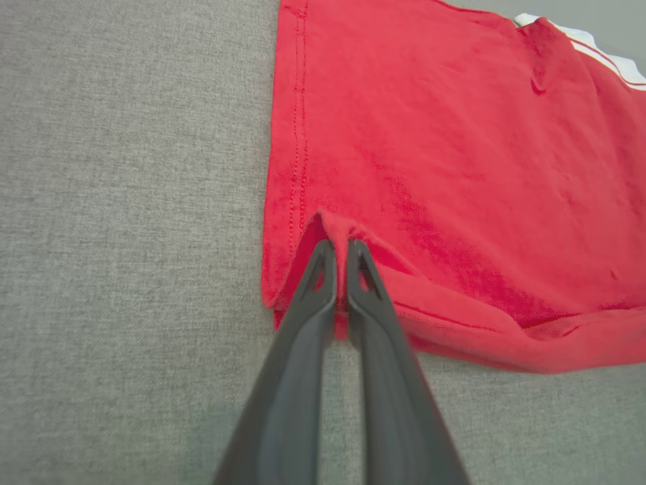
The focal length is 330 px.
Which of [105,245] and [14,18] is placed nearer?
[105,245]

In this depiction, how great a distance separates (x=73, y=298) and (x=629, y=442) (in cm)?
27.4

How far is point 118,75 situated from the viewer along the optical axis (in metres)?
0.154

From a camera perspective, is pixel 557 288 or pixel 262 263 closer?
pixel 262 263

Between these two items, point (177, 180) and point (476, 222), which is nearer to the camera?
point (177, 180)

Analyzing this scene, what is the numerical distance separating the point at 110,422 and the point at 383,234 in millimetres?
132

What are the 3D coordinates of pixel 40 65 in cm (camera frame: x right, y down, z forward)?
(-13.0, -8.2, 14.6)

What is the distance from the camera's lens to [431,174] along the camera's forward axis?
0.184 metres

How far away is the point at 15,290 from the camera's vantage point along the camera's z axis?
11.5 centimetres

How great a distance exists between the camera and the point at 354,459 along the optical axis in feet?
0.424

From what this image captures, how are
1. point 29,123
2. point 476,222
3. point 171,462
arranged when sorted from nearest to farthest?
point 171,462 → point 29,123 → point 476,222

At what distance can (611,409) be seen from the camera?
16.9cm

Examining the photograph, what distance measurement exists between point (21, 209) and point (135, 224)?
4.1 cm

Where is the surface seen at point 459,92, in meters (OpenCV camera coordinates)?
(0.094, -0.103, 0.219)

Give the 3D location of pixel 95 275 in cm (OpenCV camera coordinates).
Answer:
(-8.4, 1.2, 12.3)

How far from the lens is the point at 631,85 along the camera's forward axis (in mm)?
309

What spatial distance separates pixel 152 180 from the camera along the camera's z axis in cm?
14.0

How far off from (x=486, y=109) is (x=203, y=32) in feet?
0.609

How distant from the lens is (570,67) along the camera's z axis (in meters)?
0.258

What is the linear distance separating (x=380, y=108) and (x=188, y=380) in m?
0.170

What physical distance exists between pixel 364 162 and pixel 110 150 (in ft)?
0.389

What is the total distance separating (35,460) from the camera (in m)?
0.104

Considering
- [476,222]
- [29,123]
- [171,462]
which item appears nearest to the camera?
[171,462]
